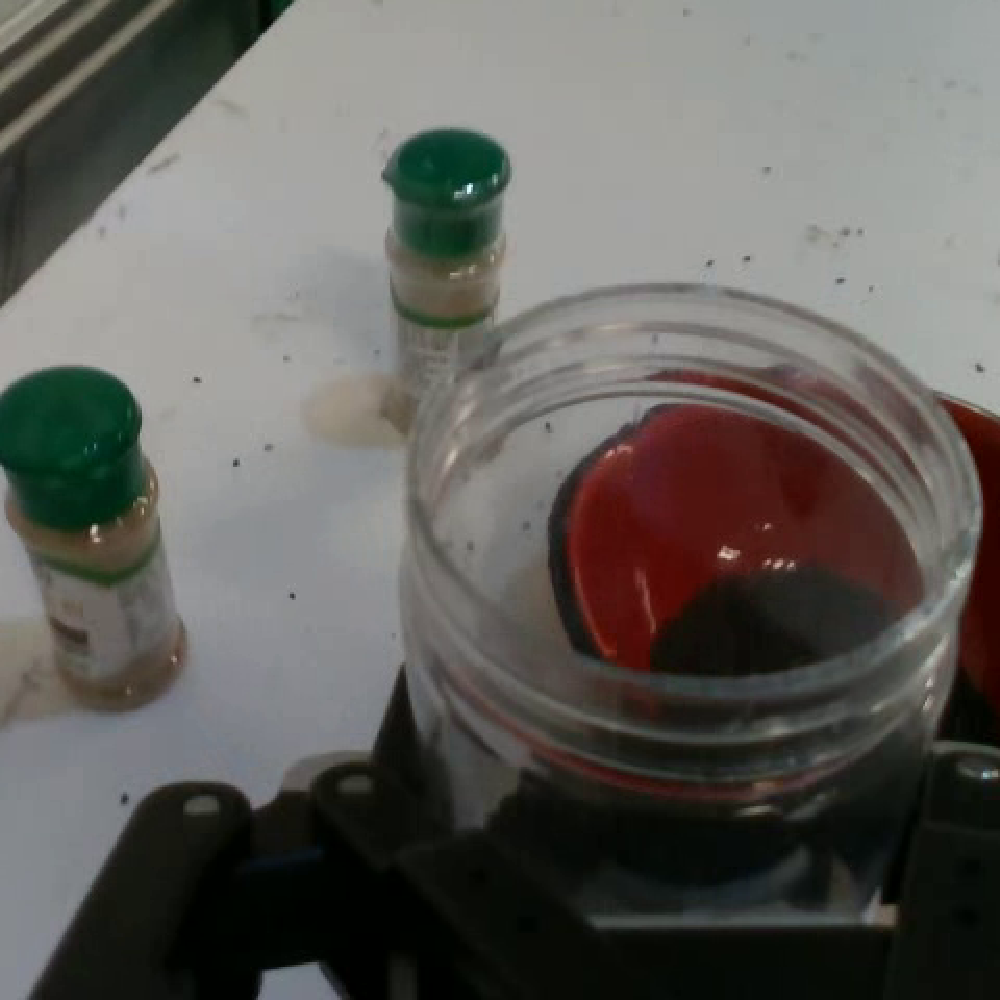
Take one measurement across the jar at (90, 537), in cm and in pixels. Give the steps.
True size ≈ 3.2 cm
Opposite edges: (29, 554), (158, 520)
Size in the image = √((158 − 29)² + (554 − 520)²) = 133 px
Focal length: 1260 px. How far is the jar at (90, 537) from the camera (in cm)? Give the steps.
Distance from the camera = focal length × true size / size in the image = 1260 × 3.2 / 133 = 30.3 cm
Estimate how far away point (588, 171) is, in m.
0.553
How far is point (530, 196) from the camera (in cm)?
54.0
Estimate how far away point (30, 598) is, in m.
0.389
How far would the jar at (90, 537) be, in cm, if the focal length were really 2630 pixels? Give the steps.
Distance from the camera = focal length × true size / size in the image = 2630 × 3.2 / 133 = 63.3 cm
